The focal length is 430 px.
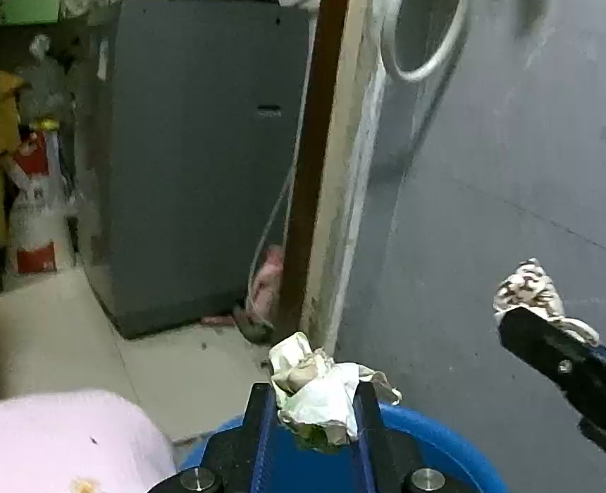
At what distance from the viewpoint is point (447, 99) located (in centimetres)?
71.2

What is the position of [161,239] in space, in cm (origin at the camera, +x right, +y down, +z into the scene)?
(-34.5, -2.1, 101.5)

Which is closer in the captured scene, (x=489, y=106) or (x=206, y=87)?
(x=489, y=106)

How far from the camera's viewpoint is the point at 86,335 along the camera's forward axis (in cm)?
106.9

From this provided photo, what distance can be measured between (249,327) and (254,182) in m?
0.395

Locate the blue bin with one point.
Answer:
(452,466)

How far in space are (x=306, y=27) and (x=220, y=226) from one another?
0.573 metres

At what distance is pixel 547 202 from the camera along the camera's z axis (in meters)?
0.574

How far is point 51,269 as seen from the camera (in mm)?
1336

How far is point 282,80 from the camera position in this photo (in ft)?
3.455

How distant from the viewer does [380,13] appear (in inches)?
26.41

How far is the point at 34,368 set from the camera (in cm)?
91.1

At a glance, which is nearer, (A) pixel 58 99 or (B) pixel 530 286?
(B) pixel 530 286

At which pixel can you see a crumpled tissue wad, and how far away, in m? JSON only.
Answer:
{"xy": [323, 396], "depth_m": 0.109}

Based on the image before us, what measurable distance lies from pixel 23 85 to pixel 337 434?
5.154ft

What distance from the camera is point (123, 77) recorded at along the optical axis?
809 millimetres

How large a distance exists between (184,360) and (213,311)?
19.0 centimetres

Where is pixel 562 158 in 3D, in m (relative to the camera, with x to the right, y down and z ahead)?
(0.379, -0.138, 0.545)

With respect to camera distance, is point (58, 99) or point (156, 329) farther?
point (58, 99)
